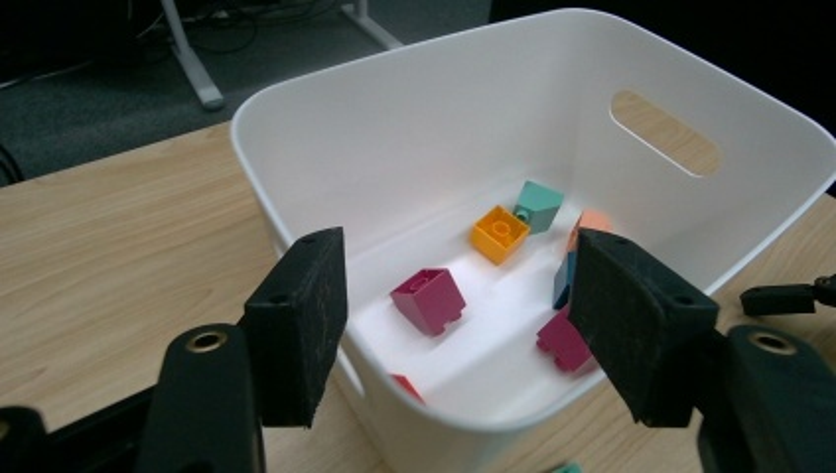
- the magenta block at x=428, y=298 grip opening: 3.7 centimetres
- the small teal square brick at x=539, y=202 vs the magenta block at x=428, y=298 closest: the magenta block
